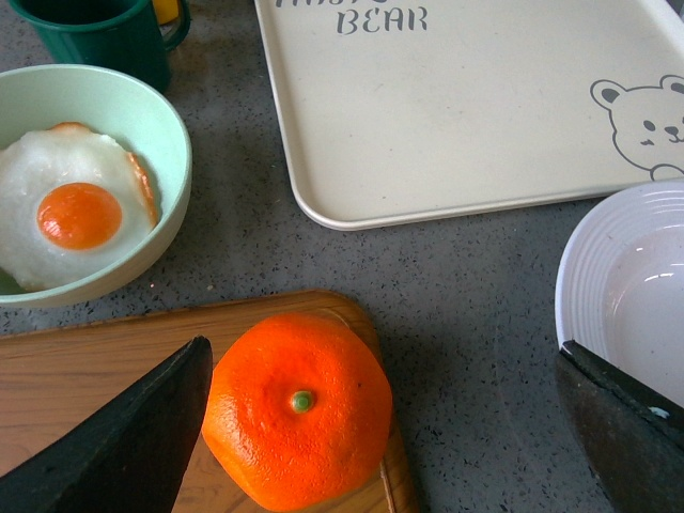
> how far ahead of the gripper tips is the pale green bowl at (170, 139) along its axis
14.8 cm.
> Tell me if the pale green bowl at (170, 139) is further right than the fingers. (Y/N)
N.
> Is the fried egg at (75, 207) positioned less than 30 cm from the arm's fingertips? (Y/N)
Y.
